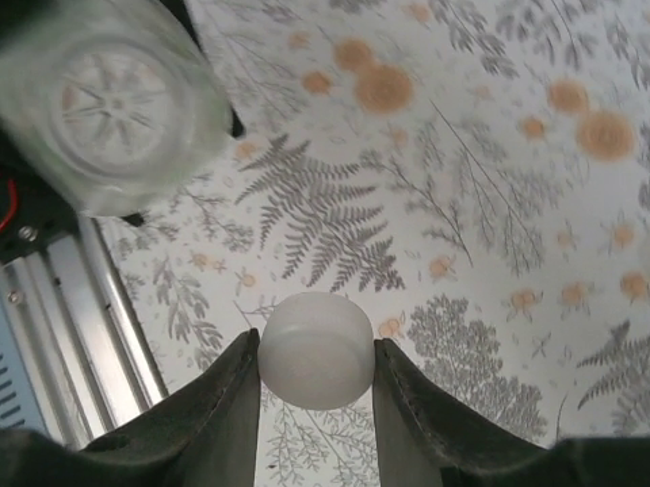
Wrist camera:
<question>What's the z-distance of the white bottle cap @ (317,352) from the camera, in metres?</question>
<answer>0.134 metres</answer>
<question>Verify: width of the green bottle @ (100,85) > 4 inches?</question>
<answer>No</answer>
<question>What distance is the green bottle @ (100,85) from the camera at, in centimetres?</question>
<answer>16.0 centimetres</answer>
